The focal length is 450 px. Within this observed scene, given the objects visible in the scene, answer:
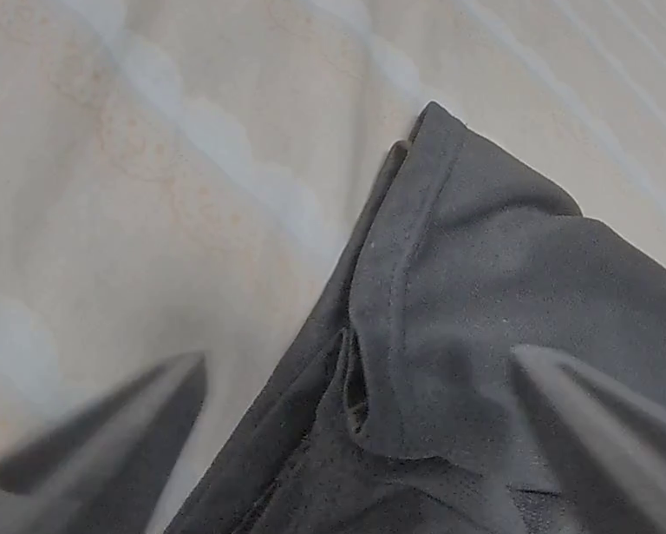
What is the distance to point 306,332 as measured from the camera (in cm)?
12.9

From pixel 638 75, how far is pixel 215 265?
308 mm

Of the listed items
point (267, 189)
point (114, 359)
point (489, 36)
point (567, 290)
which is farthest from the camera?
point (489, 36)

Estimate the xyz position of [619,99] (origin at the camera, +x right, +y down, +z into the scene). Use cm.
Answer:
(17.8, -9.5, 23.4)

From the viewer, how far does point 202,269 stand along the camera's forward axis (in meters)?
0.12

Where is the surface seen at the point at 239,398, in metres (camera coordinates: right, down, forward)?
(-0.024, 0.035, 0.119)

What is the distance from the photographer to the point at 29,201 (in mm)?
104

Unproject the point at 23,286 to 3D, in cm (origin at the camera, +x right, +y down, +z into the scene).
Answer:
(-7.5, 0.9, 10.1)

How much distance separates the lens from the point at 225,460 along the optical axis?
112mm

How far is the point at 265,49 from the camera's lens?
0.14 meters

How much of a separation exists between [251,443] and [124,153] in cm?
8.3

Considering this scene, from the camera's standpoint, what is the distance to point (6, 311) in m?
0.10

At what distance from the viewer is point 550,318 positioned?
0.15 meters

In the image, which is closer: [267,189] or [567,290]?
[267,189]

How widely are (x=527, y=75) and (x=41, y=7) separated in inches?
8.35

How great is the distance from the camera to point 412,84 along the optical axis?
16.6cm

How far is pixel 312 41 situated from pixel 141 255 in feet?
0.32

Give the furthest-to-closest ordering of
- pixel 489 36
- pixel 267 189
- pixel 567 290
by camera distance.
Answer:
pixel 489 36 > pixel 567 290 > pixel 267 189

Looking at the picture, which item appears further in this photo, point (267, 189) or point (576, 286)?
point (576, 286)

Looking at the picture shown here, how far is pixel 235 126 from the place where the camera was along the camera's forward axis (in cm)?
13.2

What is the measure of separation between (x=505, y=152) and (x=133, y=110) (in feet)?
0.43

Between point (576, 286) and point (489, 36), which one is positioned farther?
point (489, 36)

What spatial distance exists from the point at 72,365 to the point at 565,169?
0.20 metres
